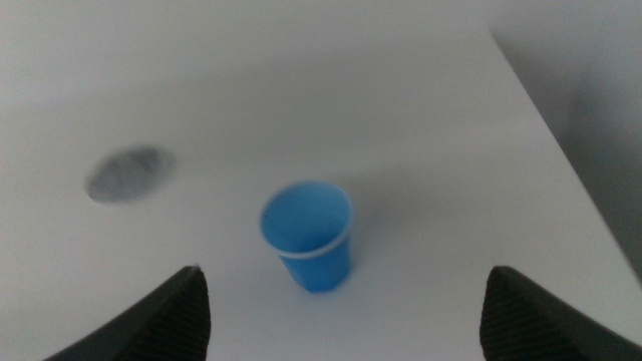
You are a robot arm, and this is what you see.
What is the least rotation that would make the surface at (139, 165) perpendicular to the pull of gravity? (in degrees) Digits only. 1
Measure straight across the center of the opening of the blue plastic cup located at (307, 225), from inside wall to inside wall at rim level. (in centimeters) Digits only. 6
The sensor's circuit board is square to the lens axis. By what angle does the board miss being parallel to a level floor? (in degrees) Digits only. 46
